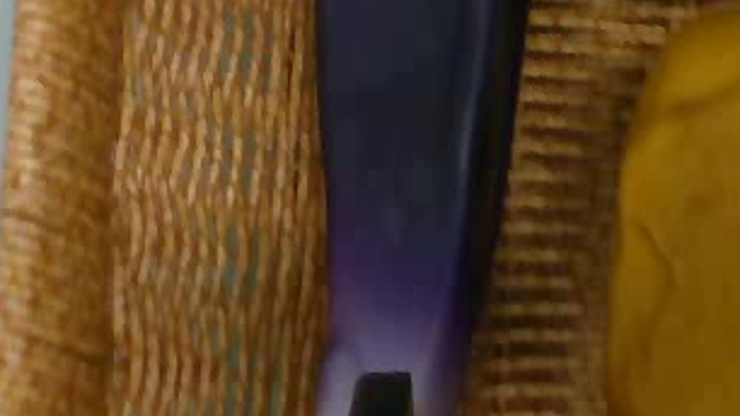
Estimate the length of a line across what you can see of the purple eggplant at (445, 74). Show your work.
Real size ≈ 3.6 cm
Opposite edges: (320, 74), (518, 74)
Size in the image = 518 - 320 = 198 px
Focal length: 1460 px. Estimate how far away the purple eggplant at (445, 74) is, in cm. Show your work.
Distance = focal length * real size / size in the image = 1460 * 3.6 / 198 = 26.5 cm
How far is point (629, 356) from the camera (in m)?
0.228
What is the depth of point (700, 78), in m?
0.234
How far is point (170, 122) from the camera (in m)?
0.269
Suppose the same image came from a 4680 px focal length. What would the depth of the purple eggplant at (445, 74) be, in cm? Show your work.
Distance = focal length * real size / size in the image = 4680 * 3.6 / 198 = 85.1 cm
